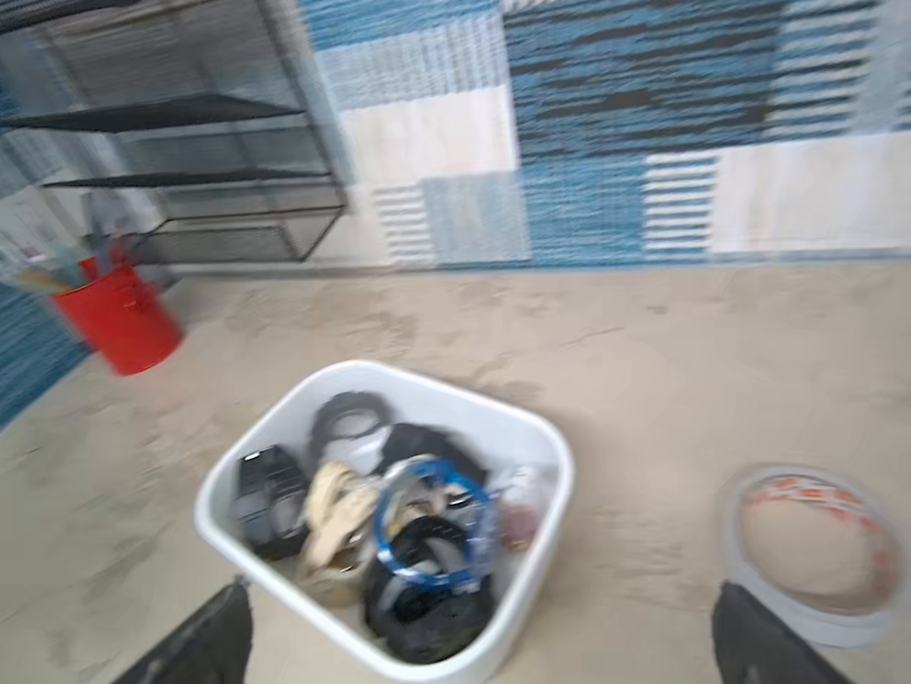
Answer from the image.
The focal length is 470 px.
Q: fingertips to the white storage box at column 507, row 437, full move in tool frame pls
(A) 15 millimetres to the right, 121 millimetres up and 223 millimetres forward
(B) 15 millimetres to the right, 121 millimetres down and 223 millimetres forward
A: B
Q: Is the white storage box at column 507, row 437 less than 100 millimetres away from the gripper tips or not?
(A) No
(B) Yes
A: A
